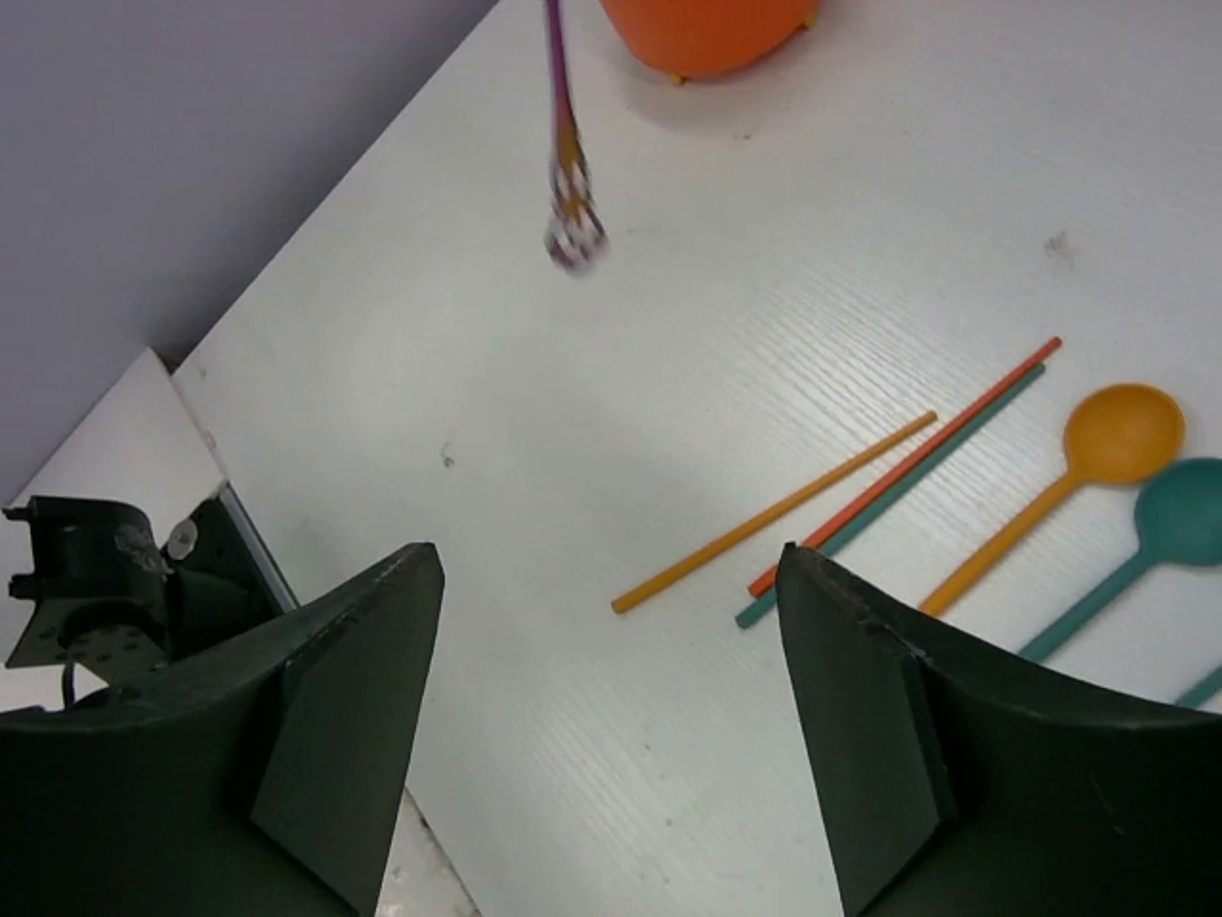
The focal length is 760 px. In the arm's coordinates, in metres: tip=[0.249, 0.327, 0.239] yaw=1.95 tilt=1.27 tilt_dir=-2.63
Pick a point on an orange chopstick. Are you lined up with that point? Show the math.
Orange chopstick: at (1045, 352)
Going straight down, the gripper lands at: (810, 674)
Gap right in the image ≈ 0.124 m
Gap up in the image ≈ 0.138 m
Image right, in the arm's axes = (cos(yaw), sin(yaw)) = (cos(1.95), sin(1.95)) = (-0.370, 0.929)
Image up, in the arm's axes = (-sin(yaw), cos(yaw)) = (-0.929, -0.370)
Move = gap right × image right + gap up × image up = 0.124 × (-0.370, 0.929) + 0.138 × (-0.929, -0.370) = (-0.174, 0.064) m
Goal = tip + move = (0.249, 0.327) + (-0.174, 0.064) = (0.075, 0.391) m
Length of the move = √((-0.174)² + 0.064²) = 0.185 m
Lined up (within 0.02 m)? 0.185 ≥ 0.02, so no
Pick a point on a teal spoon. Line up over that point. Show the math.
Teal spoon: at (1177, 514)
Going straight down, the gripper lands at: (810, 674)
Gap right in the image ≈ 0.153 m
Gap up in the image ≈ 0.052 m
Image right, in the arm's axes = (cos(yaw), sin(yaw)) = (cos(1.95), sin(1.95)) = (-0.370, 0.929)
Image up, in the arm's axes = (-sin(yaw), cos(yaw)) = (-0.929, -0.370)
Move = gap right × image right + gap up × image up = 0.153 × (-0.370, 0.929) + 0.052 × (-0.929, -0.370) = (-0.105, 0.123) m
Goal = tip + move = (0.249, 0.327) + (-0.105, 0.123) = (0.144, 0.450) m
Length of the move = √((-0.105)² + 0.123²) = 0.162 m
Lined up before moving (within 0.02 m)? 0.162 ≥ 0.02, so no
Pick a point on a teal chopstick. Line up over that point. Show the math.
Teal chopstick: at (888, 497)
Going straight down, the gripper lands at: (810, 674)
Gap right in the image ≈ 0.045 m
Gap up in the image ≈ 0.079 m
Image right, in the arm's axes = (cos(yaw), sin(yaw)) = (cos(1.95), sin(1.95)) = (-0.370, 0.929)
Image up, in the arm's axes = (-sin(yaw), cos(yaw)) = (-0.929, -0.370)
Move = gap right × image right + gap up × image up = 0.045 × (-0.370, 0.929) + 0.079 × (-0.929, -0.370) = (-0.090, 0.013) m
Goal = tip + move = (0.249, 0.327) + (-0.090, 0.013) = (0.159, 0.340) m
Length of the move = √((-0.090)² + 0.013²) = 0.091 m
Lined up before moving (within 0.02 m)? 0.091 ≥ 0.02, so no
